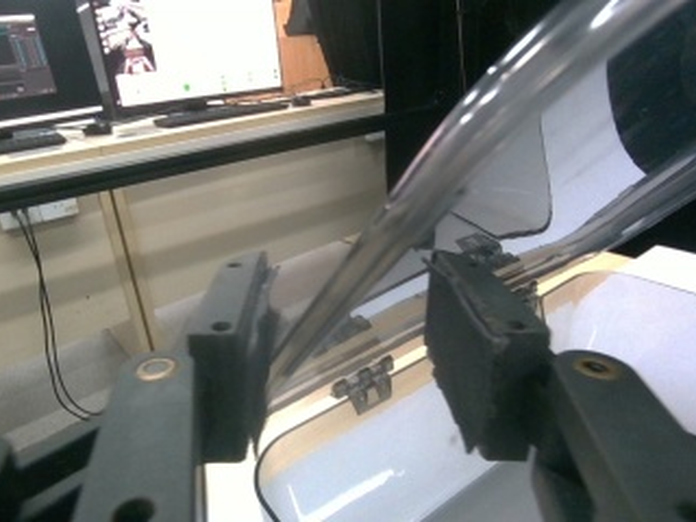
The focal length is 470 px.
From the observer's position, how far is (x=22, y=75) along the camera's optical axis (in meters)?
1.24

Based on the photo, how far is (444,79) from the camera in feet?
4.31

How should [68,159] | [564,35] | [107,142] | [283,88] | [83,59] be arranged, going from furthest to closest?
[283,88] → [83,59] → [107,142] → [68,159] → [564,35]

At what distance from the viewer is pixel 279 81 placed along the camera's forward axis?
1694mm

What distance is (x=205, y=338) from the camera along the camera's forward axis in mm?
74

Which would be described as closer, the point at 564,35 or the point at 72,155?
the point at 564,35

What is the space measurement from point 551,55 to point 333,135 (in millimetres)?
1085

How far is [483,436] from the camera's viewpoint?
0.08 metres

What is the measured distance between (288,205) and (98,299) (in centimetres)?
64.2

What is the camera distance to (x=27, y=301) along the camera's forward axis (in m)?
1.09

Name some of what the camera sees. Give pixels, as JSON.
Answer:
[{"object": "hinges", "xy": [359, 386]}]

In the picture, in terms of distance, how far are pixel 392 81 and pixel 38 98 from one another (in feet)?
3.31

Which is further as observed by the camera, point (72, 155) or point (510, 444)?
point (72, 155)

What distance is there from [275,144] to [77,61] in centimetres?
75.9

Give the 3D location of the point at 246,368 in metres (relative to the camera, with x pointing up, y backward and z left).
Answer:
(-0.018, -0.076, 0.017)

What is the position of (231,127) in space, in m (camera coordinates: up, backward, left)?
(0.368, -1.274, 0.321)

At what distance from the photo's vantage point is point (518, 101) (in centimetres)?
7.9

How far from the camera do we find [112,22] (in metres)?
1.32
